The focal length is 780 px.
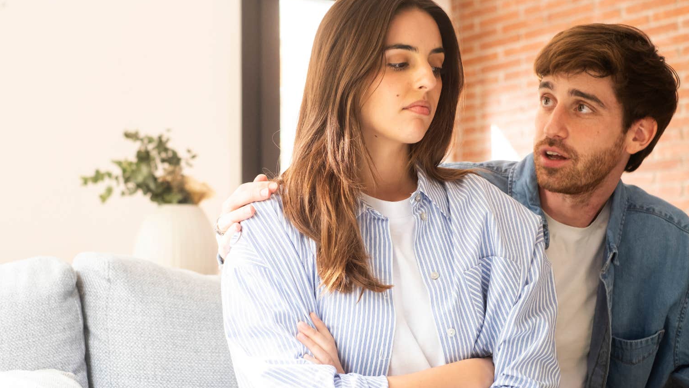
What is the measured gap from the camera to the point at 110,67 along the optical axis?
4283 millimetres

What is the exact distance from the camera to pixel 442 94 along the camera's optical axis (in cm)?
155

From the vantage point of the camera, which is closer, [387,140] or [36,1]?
[387,140]

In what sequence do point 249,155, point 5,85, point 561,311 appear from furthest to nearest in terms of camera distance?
point 249,155
point 5,85
point 561,311

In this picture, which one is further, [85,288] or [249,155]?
[249,155]

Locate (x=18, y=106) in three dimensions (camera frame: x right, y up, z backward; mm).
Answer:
(-1662, 446, -3993)

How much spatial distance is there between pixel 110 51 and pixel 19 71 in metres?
0.50

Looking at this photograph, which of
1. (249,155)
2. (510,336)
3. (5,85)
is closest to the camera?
(510,336)

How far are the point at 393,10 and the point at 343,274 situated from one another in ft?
1.59

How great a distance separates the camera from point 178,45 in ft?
14.8

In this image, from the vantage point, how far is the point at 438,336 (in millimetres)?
1306

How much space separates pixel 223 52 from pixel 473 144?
1872mm

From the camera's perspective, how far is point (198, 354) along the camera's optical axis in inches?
69.8

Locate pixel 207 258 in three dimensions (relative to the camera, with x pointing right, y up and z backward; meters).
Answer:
(-0.43, -0.20, -2.45)

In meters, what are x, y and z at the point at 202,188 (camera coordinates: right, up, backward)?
(-0.47, 0.02, -2.56)

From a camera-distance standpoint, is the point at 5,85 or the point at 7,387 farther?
the point at 5,85

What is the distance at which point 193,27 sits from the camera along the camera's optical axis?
4.58 meters

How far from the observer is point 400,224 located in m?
1.41

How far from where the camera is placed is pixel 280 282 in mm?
1260

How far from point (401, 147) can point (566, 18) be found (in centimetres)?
379

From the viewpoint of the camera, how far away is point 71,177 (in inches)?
162

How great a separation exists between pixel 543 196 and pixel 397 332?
68 cm

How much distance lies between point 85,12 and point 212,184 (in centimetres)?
116
